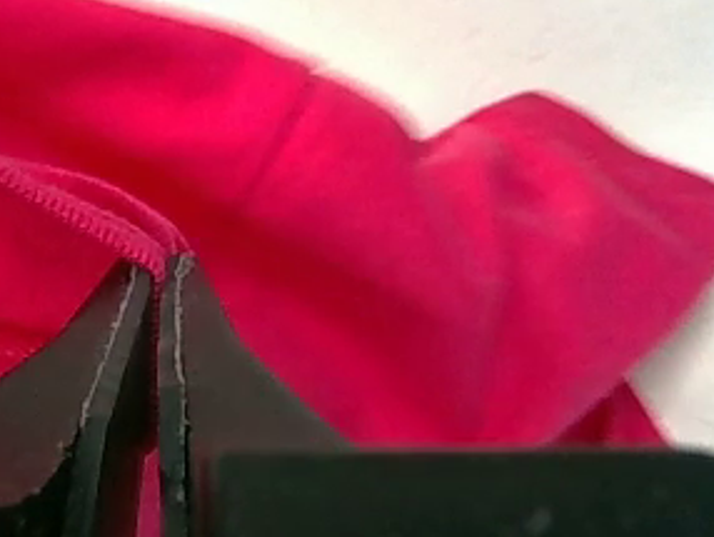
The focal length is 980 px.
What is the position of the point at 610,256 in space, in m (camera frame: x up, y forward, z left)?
(0.004, 0.267, -0.064)

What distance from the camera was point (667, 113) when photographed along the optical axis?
1.028 ft

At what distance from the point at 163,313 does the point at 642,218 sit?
189mm

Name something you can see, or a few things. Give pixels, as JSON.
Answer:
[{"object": "t-shirt", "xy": [400, 233]}]

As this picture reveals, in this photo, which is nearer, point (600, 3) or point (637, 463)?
point (637, 463)

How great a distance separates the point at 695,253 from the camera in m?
0.283

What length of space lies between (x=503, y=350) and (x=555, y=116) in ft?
0.316

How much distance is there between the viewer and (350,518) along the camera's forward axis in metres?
0.034

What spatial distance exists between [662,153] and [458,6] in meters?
0.089

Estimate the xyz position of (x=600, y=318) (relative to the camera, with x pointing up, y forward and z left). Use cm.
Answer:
(-1.2, 26.1, -6.0)

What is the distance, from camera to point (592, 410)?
10.84 inches

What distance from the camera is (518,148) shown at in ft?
0.939

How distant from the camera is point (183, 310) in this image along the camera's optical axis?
0.117 m

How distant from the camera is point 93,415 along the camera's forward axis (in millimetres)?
85

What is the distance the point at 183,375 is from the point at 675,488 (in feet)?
0.213

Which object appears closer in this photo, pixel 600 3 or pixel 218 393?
pixel 218 393

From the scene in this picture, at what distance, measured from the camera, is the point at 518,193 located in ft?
0.879

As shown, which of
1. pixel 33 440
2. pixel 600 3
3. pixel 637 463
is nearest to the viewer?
pixel 637 463
